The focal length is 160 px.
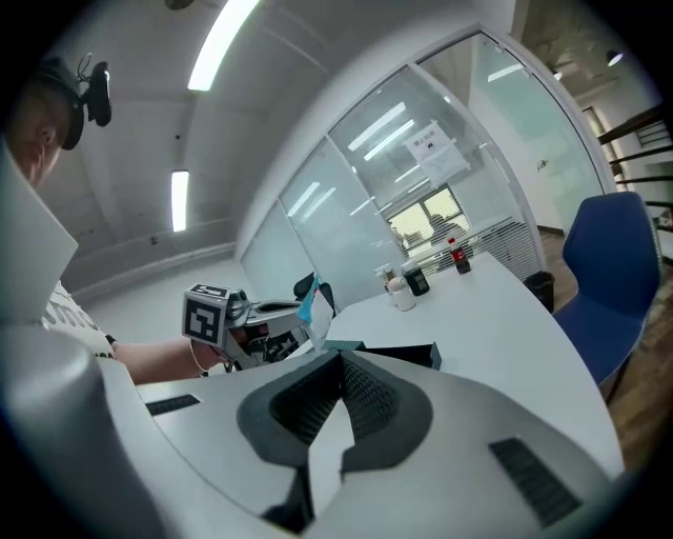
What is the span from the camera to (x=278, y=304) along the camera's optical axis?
0.28 m

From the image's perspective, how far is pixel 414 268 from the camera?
0.66m

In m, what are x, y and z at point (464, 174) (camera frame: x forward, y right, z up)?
(0.904, 0.938, 0.725)

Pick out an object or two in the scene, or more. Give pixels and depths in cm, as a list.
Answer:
- packet (308, 306): 21.5 cm
- box (406, 356): 32.4 cm

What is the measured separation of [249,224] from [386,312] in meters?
2.94

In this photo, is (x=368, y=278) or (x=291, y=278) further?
(x=291, y=278)

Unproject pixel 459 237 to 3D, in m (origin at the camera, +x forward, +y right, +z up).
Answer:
(1.080, 0.952, 0.265)

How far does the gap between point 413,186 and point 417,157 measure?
9.67 inches

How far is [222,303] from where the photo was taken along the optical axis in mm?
175

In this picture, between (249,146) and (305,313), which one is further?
(249,146)

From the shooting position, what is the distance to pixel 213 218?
280.3 cm

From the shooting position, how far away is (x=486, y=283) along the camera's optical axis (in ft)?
1.32

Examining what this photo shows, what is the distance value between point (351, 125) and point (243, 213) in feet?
8.22

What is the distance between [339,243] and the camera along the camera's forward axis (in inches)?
67.97

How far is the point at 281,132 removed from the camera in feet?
5.53

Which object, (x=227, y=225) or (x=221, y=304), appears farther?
(x=227, y=225)

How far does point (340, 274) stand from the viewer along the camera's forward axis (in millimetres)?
1837

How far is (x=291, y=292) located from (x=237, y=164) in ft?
7.83
